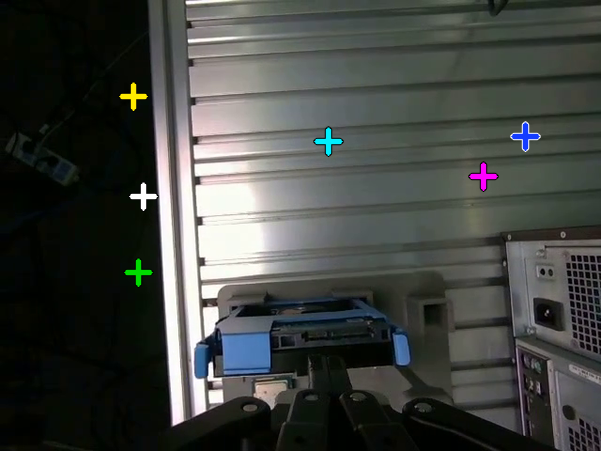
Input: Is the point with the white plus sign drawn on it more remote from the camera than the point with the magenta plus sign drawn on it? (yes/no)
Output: Yes.
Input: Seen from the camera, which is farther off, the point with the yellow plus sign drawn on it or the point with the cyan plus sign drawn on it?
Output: point with the yellow plus sign drawn on it
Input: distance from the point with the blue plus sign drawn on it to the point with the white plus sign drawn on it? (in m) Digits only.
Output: 1.098
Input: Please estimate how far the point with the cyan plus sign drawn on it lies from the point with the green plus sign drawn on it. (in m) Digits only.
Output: 1.001
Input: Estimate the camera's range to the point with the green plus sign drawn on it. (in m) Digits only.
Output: 1.179
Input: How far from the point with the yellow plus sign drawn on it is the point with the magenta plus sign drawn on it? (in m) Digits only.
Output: 1.170
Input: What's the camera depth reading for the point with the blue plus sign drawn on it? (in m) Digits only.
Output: 0.372
